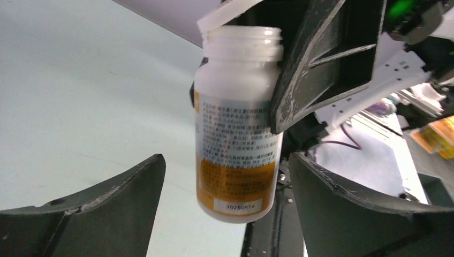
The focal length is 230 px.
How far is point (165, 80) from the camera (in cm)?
56.3
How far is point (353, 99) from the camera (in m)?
0.440
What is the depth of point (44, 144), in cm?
37.8
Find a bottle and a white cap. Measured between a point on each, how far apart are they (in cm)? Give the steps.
Bottle: pixel (237, 144), depth: about 10.8 cm
White cap: pixel (213, 21), depth: about 10.0 cm
Difference in the image plane: about 5.5 cm
Depth difference = 10.8 - 10.0 = 0.8 cm
Straight-line distance = sqrt(difference in the image plane^2 + depth difference^2) = sqrt(5.5^2 + 0.8^2) = 5.6 cm
